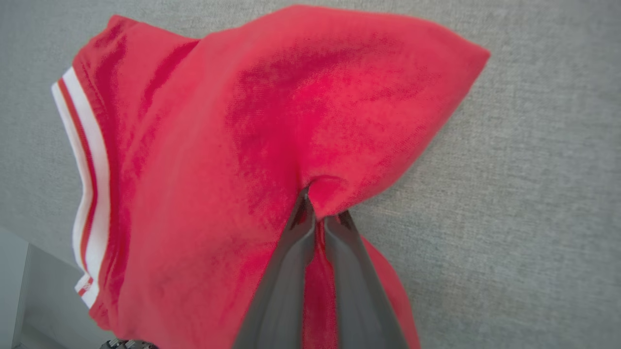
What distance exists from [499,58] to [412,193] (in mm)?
73

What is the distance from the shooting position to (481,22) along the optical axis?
0.357 feet

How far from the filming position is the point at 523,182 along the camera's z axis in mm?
100

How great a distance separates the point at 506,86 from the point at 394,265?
97mm

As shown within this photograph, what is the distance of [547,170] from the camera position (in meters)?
0.098

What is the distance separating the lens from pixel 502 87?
10.4 cm

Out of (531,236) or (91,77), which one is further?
(91,77)

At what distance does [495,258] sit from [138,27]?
0.760ft

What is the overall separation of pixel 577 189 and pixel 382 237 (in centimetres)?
8.4

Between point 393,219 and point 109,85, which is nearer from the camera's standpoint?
point 393,219

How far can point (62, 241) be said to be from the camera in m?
0.206

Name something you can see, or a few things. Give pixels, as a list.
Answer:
- garment (271, 120)

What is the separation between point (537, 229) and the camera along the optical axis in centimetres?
9.8

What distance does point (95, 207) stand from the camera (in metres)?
0.141

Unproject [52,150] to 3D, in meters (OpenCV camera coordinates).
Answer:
(-0.228, -0.020, 0.202)

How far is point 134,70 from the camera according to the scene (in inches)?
5.56

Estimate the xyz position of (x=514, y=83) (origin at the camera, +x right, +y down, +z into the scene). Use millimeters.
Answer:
(91, -40, 103)
